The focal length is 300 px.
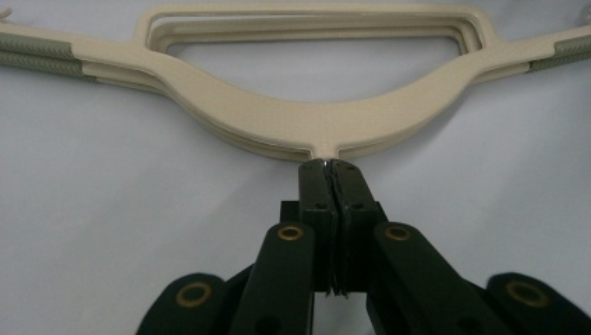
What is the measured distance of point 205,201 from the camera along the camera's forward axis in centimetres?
12.1

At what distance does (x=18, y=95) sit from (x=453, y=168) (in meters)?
0.196

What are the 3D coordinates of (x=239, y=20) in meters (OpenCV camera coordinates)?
(-0.027, -0.071, 0.145)

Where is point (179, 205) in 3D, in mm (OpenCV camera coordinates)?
(-46, 15, 120)

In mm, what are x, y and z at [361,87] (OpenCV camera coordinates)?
(31, -37, 141)

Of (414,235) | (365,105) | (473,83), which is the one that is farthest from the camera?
(473,83)

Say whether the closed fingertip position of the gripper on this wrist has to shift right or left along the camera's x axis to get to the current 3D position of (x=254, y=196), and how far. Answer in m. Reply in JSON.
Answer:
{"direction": "left", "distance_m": 0.026}

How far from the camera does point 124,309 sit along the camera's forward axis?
0.107 m

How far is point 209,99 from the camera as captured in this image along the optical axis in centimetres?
12.1

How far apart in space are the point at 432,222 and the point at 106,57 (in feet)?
0.494

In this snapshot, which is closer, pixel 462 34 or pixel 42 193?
pixel 42 193

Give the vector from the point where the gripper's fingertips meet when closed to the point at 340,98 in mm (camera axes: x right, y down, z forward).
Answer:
(11, -39, 25)

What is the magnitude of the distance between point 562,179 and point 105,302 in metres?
0.185

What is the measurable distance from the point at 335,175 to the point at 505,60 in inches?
4.14

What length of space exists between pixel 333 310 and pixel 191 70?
10.8 cm

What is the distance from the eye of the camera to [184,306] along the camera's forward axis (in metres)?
0.055

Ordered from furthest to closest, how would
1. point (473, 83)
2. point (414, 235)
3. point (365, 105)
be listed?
point (473, 83)
point (365, 105)
point (414, 235)

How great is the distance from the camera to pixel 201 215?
119 mm

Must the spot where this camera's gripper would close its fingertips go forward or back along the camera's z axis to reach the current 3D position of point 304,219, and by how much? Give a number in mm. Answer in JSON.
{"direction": "back", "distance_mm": 37}

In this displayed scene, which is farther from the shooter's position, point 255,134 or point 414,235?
point 255,134

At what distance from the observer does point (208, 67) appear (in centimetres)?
14.4

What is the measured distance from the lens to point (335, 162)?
0.095 metres

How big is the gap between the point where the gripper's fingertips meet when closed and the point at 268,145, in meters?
0.027

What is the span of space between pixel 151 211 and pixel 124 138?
0.118ft

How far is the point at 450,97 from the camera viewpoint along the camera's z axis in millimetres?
110

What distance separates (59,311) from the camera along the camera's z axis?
106mm

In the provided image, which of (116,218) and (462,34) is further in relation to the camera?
(462,34)
